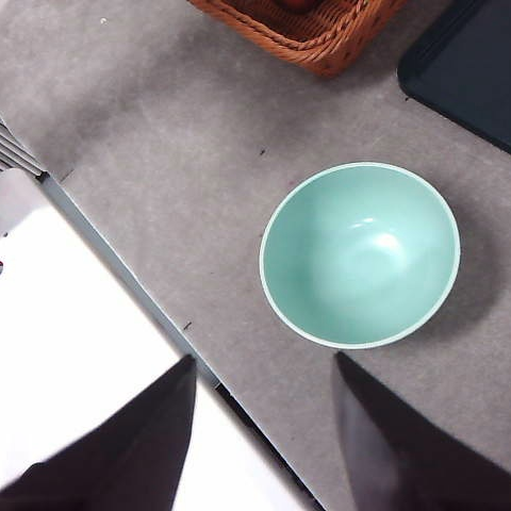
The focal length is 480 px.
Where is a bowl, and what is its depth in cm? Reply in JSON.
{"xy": [361, 244], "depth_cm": 34.5}
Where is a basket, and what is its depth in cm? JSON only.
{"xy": [323, 39], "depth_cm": 34.5}
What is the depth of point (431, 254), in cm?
31.1
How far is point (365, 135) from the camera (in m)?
0.378
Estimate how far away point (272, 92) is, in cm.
42.7
